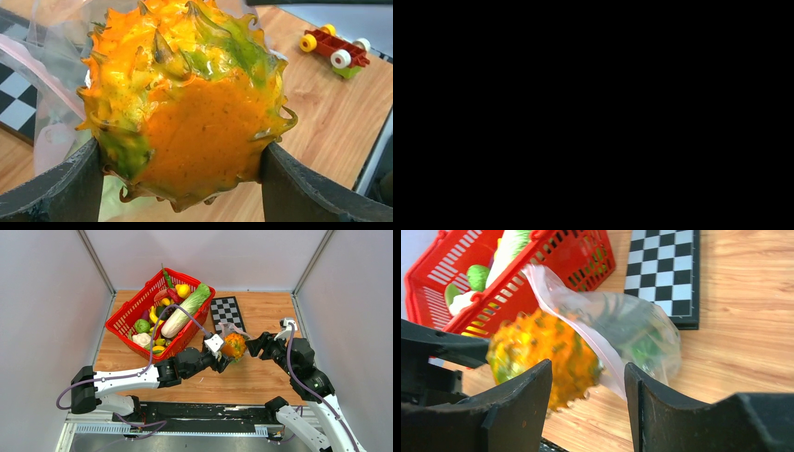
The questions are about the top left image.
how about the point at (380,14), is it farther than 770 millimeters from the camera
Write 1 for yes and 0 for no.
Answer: 0
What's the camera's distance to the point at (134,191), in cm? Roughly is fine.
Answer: 13 centimeters
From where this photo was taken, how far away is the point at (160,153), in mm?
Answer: 114 millimeters
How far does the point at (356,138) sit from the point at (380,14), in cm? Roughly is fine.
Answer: 26 centimeters
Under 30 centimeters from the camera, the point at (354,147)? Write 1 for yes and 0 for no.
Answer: 0
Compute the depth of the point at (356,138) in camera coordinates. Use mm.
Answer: 459 millimeters
